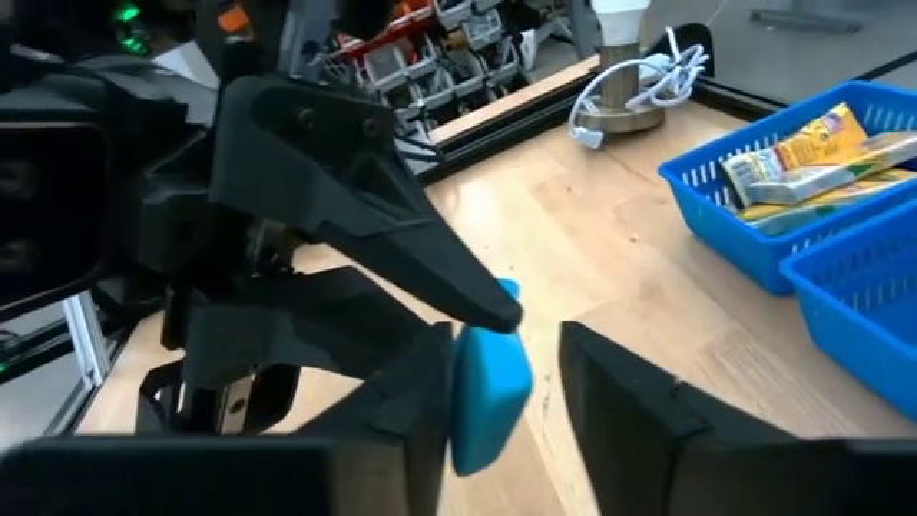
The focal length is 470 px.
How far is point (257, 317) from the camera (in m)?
0.12
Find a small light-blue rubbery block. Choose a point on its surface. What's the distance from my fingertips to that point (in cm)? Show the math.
Where the fingertips would meet: at (505, 341), depth: about 10.9 cm
Small light-blue rubbery block: at (487, 387), depth: about 8.6 cm
Forward = object depth - fingertip depth = 8.6 - 10.9 = -2.3 cm
Right of the fingertips: about -0.6 cm
Down from the fingertips: about 0.5 cm
Total distance = sqrt(forward^2 + right^2 + down^2) = sqrt((-2.3)^2 + (-0.6)^2 + 0.5^2) = 2.4 cm
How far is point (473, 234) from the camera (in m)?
0.46
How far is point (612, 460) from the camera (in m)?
0.08
